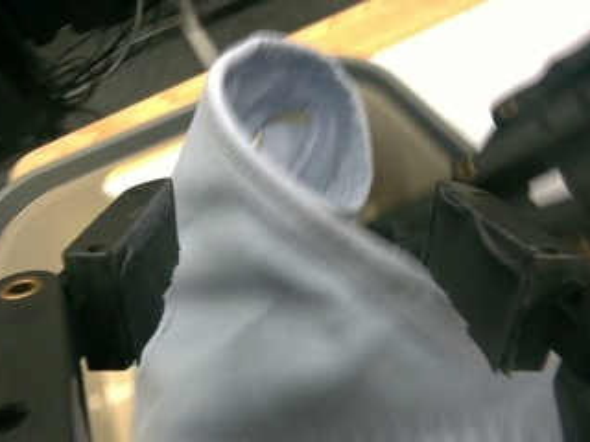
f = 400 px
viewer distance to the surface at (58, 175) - 17 centimeters
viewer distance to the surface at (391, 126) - 18 centimeters
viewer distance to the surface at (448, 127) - 16 centimeters
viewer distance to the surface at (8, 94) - 112 centimeters
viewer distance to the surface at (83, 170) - 18 centimeters
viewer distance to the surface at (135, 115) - 35 centimeters
